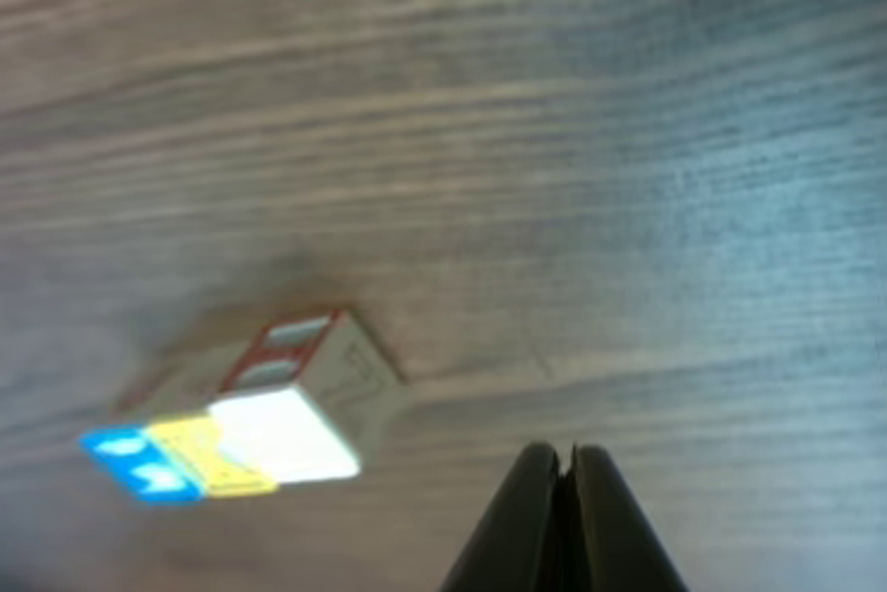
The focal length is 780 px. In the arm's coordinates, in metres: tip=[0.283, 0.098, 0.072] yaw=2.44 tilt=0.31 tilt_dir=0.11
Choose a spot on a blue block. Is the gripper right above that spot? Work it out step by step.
Blue block: pixel (123, 451)
Where the gripper would land: (646, 148)
Gap right in the image ≈ -0.140 m
Gap up in the image ≈ -0.107 m
Image right, in the arm's axes = (cos(yaw), sin(yaw)) = (cos(2.44), sin(2.44)) = (-0.764, 0.645)
Image up, in the arm's axes = (-sin(yaw), cos(yaw)) = (-0.645, -0.764)
Move = gap right × image right + gap up × image up = -0.140 × (-0.764, 0.645) + (-0.107) × (-0.645, -0.764) = (0.176, -0.009) m
Goal = tip + move = (0.283, 0.098) + (0.176, -0.009) = (0.459, 0.089) m
Length of the move = √(0.176² + (-0.009)²) = 0.176 m
Lined up (within 0.02 m)? 0.176 ≥ 0.02, so no
